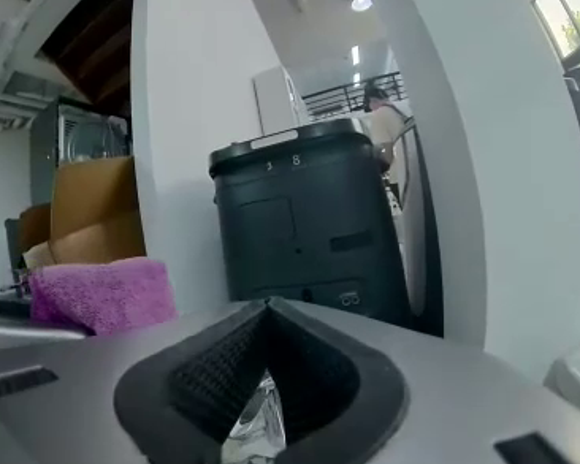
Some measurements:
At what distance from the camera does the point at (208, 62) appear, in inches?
39.5 inches.
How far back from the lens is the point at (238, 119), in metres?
1.278 metres.
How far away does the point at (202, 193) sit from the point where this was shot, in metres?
0.905 metres.
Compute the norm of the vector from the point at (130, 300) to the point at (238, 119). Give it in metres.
1.388 metres.
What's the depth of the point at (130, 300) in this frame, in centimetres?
9.6 centimetres.
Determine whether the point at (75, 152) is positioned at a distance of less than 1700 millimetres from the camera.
Yep.
